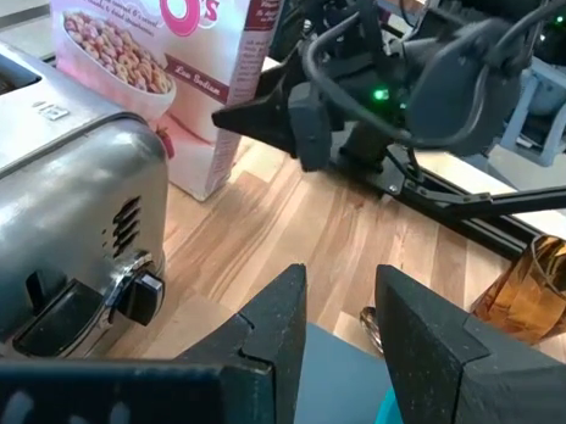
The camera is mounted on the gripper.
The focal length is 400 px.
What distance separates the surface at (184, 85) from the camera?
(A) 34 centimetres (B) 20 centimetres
A
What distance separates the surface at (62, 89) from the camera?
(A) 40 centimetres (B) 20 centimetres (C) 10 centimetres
B
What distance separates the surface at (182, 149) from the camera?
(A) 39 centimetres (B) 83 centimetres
A
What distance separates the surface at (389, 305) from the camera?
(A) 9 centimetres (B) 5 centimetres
A
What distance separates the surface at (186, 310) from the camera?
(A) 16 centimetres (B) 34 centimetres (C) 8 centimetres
B
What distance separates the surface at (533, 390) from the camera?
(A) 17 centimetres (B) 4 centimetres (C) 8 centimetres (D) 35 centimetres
B
